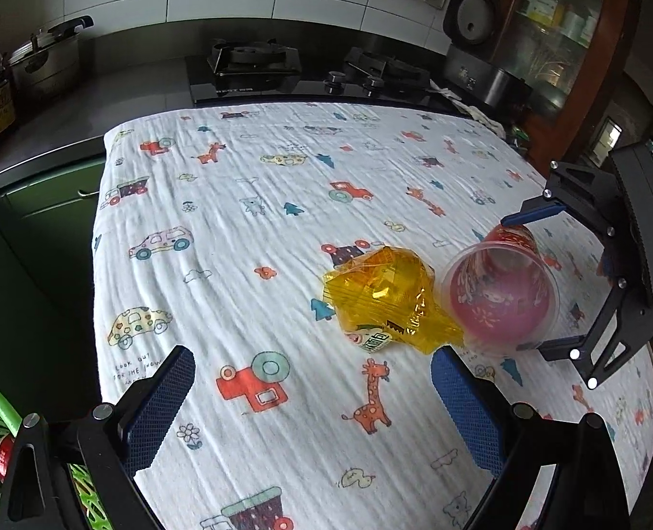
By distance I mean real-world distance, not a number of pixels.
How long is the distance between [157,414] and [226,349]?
0.094 m

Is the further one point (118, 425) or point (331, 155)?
point (331, 155)

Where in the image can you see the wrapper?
(387, 305)

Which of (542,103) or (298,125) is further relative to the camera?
(542,103)

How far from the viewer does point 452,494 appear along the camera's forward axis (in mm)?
132

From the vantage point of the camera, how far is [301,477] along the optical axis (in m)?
0.130

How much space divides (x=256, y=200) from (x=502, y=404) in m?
0.242

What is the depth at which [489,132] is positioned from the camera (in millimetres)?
604

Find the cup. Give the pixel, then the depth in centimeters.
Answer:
(500, 299), 23.0 centimeters

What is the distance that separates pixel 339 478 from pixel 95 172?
0.515 meters

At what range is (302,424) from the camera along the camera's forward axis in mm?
150

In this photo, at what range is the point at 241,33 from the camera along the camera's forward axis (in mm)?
661

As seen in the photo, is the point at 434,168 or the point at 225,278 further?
the point at 434,168

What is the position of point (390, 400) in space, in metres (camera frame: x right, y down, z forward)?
(0.041, 0.085, 0.169)

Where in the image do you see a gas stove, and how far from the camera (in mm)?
[258, 67], 549 mm

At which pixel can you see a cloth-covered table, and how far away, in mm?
(262,224), 239 mm

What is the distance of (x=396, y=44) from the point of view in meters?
0.890

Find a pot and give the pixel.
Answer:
[47, 56]

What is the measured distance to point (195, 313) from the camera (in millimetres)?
177

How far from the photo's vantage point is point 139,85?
17.77 inches

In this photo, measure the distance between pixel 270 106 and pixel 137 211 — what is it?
0.282m

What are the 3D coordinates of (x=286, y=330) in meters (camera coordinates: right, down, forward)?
(-0.026, 0.042, 0.185)
